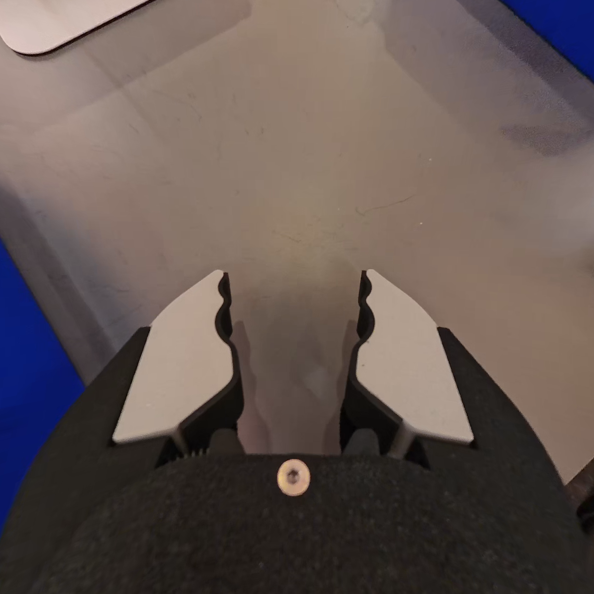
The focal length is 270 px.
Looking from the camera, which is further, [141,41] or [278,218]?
[141,41]

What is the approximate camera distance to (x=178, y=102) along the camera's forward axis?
216 millimetres

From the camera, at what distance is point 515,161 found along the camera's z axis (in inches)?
8.05

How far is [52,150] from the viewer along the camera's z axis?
0.684 ft

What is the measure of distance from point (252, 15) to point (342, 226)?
21.5 centimetres

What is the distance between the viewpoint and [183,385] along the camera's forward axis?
0.071 meters

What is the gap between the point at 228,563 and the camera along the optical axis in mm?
41

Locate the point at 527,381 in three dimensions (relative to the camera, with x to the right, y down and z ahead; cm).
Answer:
(15.0, 5.4, 17.5)

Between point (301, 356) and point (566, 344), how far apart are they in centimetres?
17.7

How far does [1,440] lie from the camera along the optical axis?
0.374ft

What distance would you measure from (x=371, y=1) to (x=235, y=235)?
0.251 m

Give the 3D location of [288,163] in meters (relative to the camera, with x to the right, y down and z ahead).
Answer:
(-0.007, -0.104, 0.206)

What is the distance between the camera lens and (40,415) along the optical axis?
0.447ft

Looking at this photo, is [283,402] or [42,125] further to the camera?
[42,125]

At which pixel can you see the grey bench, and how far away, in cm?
(290, 144), 20.9 cm

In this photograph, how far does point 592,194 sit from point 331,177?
19.5cm

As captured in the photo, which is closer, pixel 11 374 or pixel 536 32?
pixel 11 374

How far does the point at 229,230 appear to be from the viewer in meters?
0.196
